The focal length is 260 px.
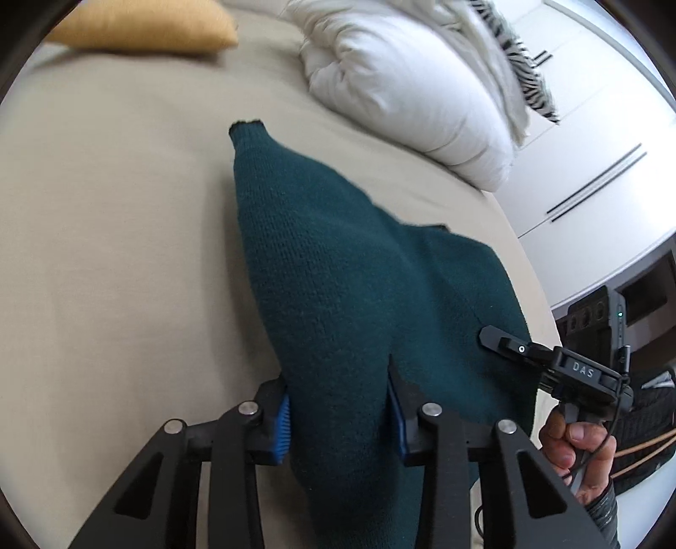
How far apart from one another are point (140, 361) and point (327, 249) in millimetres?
106

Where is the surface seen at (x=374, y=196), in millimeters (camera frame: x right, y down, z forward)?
(42, -109, 280)

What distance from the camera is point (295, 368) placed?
93 millimetres

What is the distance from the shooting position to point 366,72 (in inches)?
10.53

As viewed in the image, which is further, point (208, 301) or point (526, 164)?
point (526, 164)

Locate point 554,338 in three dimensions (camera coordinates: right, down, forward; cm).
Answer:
(70.7, 15.1, 61.1)

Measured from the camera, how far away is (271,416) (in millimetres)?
75

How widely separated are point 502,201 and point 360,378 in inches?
70.12

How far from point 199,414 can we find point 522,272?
2.556 ft

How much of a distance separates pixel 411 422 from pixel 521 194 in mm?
1786

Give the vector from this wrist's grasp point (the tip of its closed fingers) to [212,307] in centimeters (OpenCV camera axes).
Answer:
(-6.9, -2.6, 0.0)

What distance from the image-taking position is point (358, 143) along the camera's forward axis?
1.069 ft

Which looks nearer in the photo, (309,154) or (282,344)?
(282,344)

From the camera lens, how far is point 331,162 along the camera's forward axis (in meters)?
0.266

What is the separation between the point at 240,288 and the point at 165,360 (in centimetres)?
6.2

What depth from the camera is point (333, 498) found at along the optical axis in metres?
0.077

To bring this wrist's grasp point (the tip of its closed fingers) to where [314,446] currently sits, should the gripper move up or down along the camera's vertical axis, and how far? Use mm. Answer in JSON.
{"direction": "down", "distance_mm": 23}

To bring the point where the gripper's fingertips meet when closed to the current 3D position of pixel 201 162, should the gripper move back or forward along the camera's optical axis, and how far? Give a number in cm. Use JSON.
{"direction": "forward", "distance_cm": 3.5}

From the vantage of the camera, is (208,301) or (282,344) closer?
(282,344)

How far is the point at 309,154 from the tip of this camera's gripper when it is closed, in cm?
22.0

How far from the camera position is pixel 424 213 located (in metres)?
0.340

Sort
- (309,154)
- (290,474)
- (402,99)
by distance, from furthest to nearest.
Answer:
(402,99) > (309,154) > (290,474)

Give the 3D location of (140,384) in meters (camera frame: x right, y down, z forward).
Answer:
(-0.095, 0.044, 0.091)

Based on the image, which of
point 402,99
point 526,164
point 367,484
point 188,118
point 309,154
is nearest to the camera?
point 367,484

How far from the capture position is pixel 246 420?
0.229 feet

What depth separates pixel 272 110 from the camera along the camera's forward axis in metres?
0.258

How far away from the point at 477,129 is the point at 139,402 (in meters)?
0.588
